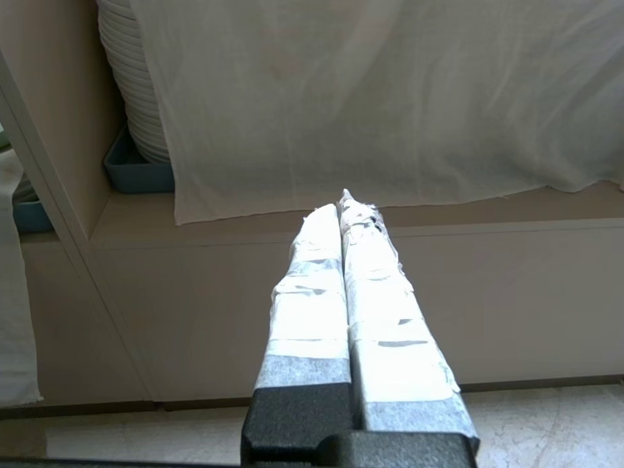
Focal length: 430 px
[INFO] estimated depth of the spot at pixel (225, 370): 25.3 in.
[INFO] the spot at pixel (161, 192) camera depth: 20.9 in.
[INFO] the spot at pixel (479, 181)–the spot at pixel (454, 52) distance: 6.0 in.
[INFO] the spot at pixel (454, 52) depth value: 17.8 in.
[INFO] closer to viewer the spot at pixel (479, 181) vs the spot at pixel (511, 418): The spot at pixel (479, 181).
